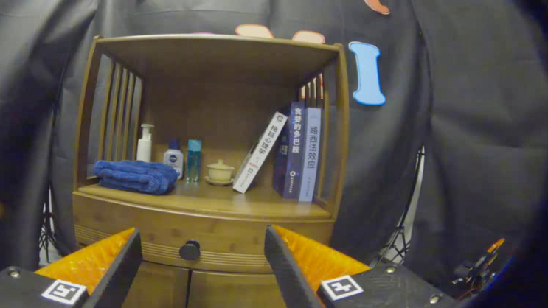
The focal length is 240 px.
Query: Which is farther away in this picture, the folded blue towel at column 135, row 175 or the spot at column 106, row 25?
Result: the spot at column 106, row 25
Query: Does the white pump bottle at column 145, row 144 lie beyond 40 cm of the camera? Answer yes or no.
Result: yes
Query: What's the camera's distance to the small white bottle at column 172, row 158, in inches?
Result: 26.5 in
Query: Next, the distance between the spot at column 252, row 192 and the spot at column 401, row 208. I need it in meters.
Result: 0.814 m
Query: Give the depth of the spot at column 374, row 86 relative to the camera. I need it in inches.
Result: 35.3 in
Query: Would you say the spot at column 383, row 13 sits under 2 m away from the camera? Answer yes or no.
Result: yes
